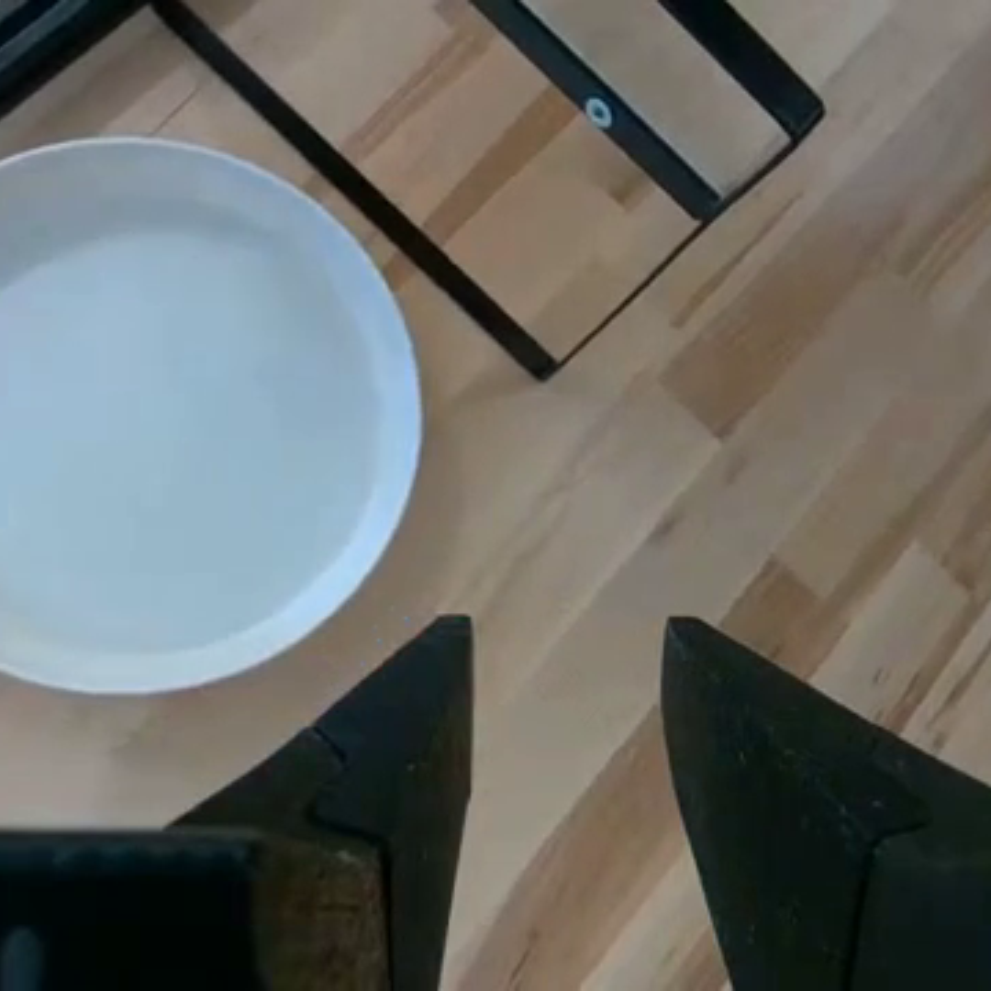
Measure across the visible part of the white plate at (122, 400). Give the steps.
Real size: about 18.6 cm
Opposite edges: (96, 143), (146, 688)
Size in the image = sqrt((146 - 96)^2 + (688 - 143)^2) = 547 px
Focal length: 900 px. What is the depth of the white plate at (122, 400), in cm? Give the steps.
Depth = focal length * real size / size in the image = 900 * 18.6 / 547 = 30.6 cm
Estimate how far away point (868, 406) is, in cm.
38.0
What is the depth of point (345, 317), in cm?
32.9
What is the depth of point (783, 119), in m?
0.169
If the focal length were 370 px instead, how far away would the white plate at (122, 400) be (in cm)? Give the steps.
Depth = focal length * real size / size in the image = 370 * 18.6 / 547 = 12.6 cm
